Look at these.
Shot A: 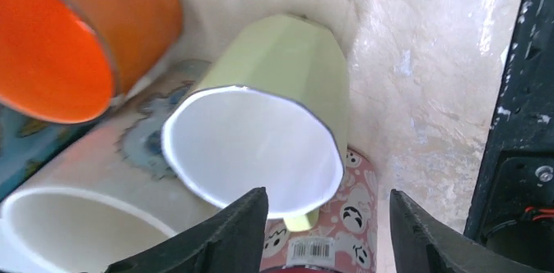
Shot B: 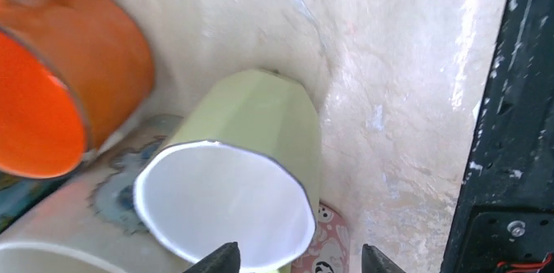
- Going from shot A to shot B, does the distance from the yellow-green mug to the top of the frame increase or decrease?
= increase
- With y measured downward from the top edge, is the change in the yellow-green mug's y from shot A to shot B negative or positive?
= positive
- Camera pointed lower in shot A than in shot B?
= yes
